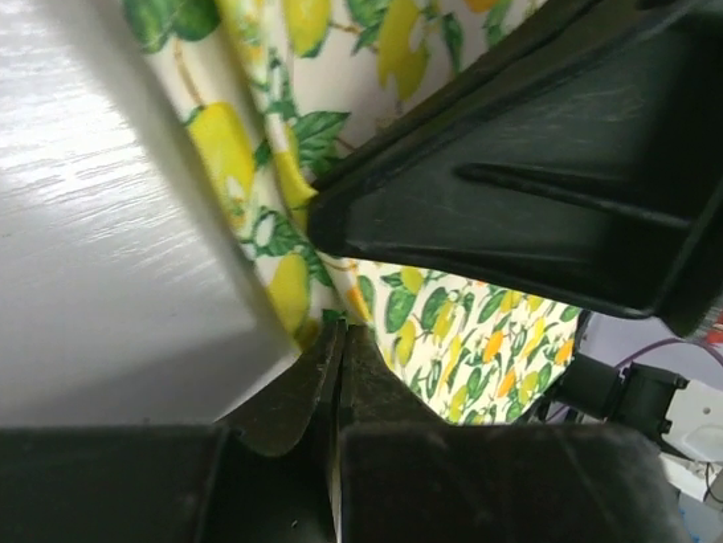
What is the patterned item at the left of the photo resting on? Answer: A pale, shiny surface
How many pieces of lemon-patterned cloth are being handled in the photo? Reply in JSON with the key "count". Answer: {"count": 1}
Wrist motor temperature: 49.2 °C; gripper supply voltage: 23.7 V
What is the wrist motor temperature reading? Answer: 49.2 °C
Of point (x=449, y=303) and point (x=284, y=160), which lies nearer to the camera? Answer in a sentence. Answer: Pretty sure it's point (x=284, y=160).
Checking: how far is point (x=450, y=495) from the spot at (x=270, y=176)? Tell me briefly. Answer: Best guess: 3.6 in.
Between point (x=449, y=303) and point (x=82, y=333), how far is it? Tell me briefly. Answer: Approximately 5.5 in.
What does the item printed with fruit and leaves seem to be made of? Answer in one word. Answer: Fabric
